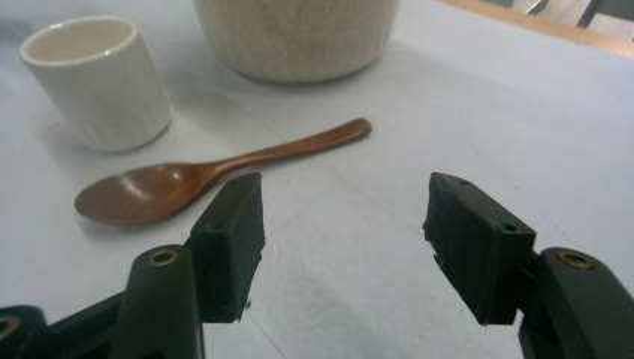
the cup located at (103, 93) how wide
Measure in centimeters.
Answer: approx. 6.0 cm
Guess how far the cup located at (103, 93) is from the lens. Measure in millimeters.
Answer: approx. 188 mm
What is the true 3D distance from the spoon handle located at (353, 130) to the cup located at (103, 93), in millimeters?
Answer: approx. 157 mm
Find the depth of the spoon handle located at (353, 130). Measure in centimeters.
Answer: approx. 23.1 cm
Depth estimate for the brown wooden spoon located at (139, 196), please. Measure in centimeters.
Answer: approx. 18.9 cm
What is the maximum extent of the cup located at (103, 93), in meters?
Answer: approx. 0.086 m
